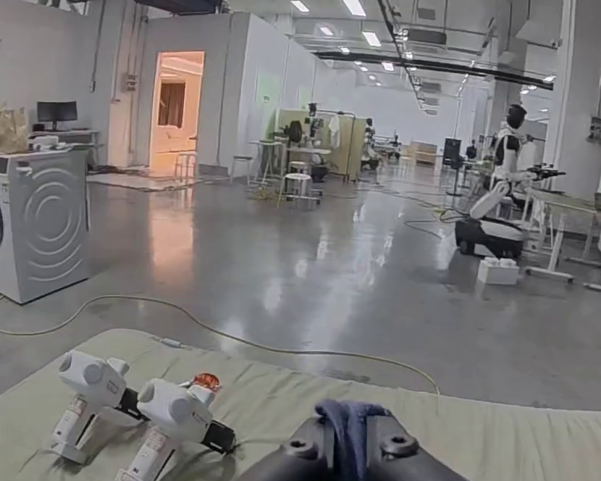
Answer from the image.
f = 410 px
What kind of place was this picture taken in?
It looks like a large indoor robotics lab or workshop.
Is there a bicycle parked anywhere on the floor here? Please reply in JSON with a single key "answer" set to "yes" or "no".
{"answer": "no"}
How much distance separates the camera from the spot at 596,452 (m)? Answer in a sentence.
The camera is 0.65m from the spot at 596,452.
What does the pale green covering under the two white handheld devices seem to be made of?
Fabric
